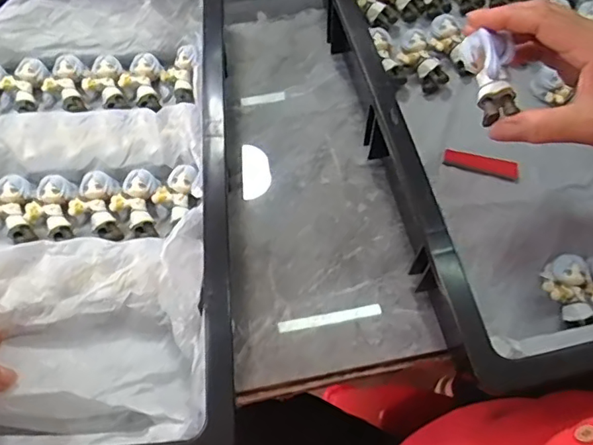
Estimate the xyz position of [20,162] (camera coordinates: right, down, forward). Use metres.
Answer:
(-0.232, -0.050, 0.443)

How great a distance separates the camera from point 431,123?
0.49m

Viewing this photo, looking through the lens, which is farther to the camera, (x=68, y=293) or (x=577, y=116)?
(x=68, y=293)

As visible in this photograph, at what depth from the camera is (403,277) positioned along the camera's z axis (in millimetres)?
428

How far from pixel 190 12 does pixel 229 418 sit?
1.243 feet

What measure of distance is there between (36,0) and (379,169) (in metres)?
0.35

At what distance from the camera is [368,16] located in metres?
0.52

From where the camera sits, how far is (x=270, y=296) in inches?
16.71

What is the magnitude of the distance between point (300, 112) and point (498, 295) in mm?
238

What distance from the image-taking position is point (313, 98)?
50.4 centimetres

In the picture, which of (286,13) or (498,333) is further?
(286,13)

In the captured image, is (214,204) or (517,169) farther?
(517,169)

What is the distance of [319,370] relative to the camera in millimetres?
398

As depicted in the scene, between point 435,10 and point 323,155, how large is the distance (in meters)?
0.18

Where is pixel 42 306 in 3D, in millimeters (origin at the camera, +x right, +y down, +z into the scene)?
(-185, 61, 386)

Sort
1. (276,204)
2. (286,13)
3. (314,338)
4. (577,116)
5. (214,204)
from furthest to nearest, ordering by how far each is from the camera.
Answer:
(286,13)
(276,204)
(314,338)
(214,204)
(577,116)

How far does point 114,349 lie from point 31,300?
0.07 m

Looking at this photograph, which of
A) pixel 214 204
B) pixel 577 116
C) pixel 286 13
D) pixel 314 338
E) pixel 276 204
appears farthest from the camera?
pixel 286 13

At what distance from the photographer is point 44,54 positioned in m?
0.49

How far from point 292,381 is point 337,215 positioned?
0.14 meters

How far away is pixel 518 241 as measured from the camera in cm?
43.0

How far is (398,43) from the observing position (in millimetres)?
498

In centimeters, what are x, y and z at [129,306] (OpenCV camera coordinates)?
(-12.2, 6.1, 38.5)
